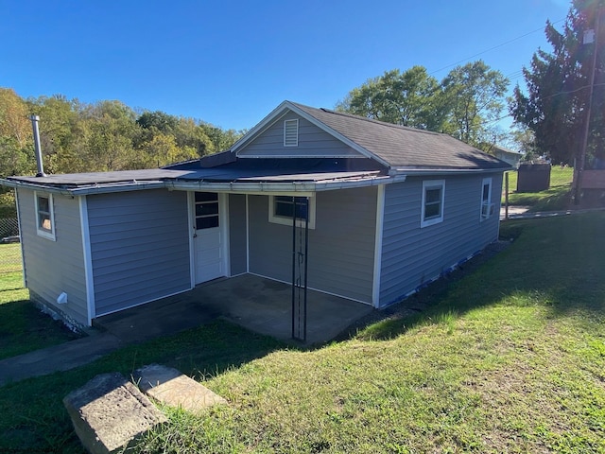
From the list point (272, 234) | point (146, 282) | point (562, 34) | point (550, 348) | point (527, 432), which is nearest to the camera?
point (527, 432)

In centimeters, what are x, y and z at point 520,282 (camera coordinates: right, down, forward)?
(406, 103, 660)

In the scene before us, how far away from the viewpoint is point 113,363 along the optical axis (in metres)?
4.32

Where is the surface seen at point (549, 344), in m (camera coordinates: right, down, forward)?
(2.60, 1.24, 3.72)

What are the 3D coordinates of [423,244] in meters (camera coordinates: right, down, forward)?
(2.63, 0.38, 7.67)

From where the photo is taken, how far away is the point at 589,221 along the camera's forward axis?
11.4 metres

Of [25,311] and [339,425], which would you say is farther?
[25,311]

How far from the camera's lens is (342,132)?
7.03 m

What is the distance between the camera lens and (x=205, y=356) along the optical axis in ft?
14.8

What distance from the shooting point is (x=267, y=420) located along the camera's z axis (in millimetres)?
2707

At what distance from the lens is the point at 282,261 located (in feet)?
25.8

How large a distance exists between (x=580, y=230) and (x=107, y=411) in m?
12.3

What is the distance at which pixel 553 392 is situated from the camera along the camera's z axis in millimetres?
2855

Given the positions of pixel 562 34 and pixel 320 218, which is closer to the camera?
pixel 320 218

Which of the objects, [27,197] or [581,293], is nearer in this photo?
[581,293]

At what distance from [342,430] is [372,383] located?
0.74 meters

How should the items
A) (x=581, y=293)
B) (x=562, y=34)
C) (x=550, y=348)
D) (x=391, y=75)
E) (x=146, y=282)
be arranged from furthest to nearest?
(x=391, y=75)
(x=562, y=34)
(x=146, y=282)
(x=581, y=293)
(x=550, y=348)

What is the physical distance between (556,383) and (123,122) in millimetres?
42099

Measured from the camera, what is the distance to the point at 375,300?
21.0 ft

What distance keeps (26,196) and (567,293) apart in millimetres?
10152

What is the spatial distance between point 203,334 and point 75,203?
9.89 feet

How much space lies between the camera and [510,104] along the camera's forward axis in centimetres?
2077

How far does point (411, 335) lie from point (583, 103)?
64.1 feet
